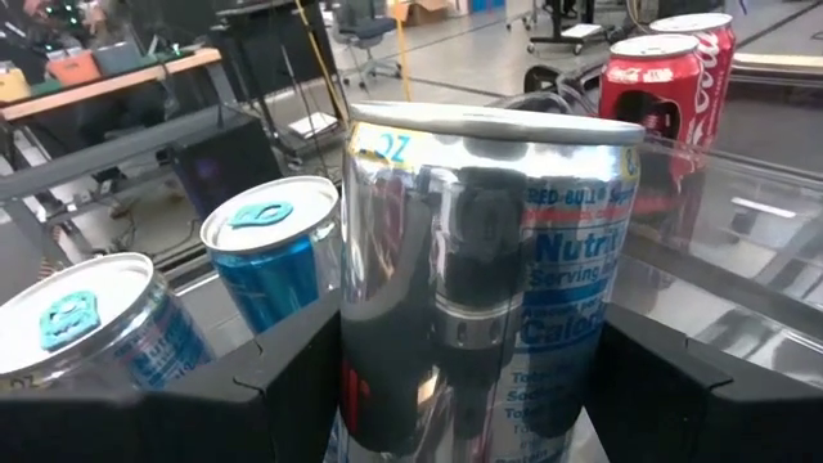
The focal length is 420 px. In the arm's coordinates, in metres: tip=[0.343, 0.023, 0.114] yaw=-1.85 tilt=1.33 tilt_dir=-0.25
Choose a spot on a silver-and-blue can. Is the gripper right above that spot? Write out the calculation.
Silver-and-blue can: pixel (489, 269)
Spot straight below the gripper: below the picture
Offset right in the picture ~ 0.007 m
Offset up in the picture ~ -0.027 m (measured in the arm's xy plane; from this camera angle, the point appears above the landing spot)
Picture right, in the arm's axes = (cos(yaw), sin(yaw)) = (cos(-1.85), sin(-1.85)) = (-0.276, -0.961)
Picture up, in the arm's axes = (-sin(yaw), cos(yaw)) = (0.961, -0.276)
Move = offset right * picture right + offset up * picture up = 0.007 * (-0.276, -0.961) + (-0.027) * (0.961, -0.276) = (-0.028, 0.001) m
Goal = tip + move = (0.343, 0.023) + (-0.028, 0.001) = (0.315, 0.024) m
Length of the move = sqrt((-0.028)**2 + 0.001**2) = 0.028 m
Lined up (within 0.02 m)? 0.028 >= 0.02, so no
